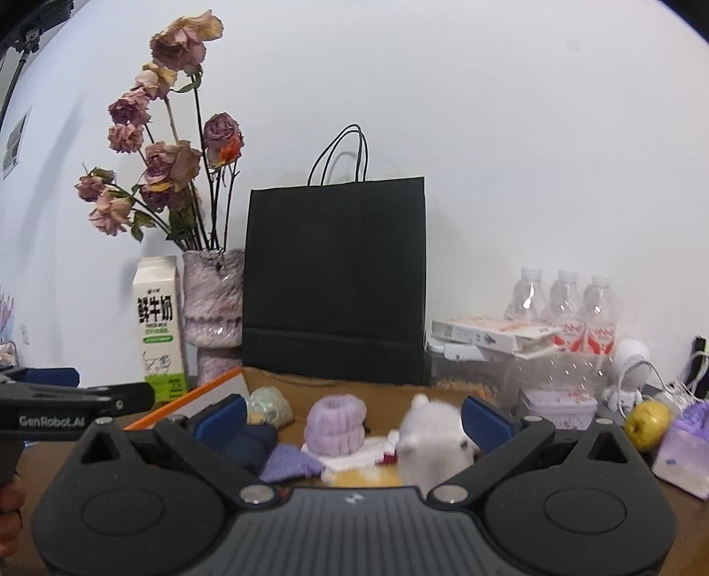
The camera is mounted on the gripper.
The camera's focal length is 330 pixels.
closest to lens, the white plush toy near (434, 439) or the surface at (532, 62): the white plush toy near (434, 439)
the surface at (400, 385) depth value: 39.9 cm
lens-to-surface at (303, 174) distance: 50.8 cm
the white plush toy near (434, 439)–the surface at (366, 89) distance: 53.6 cm
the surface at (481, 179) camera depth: 44.5 cm
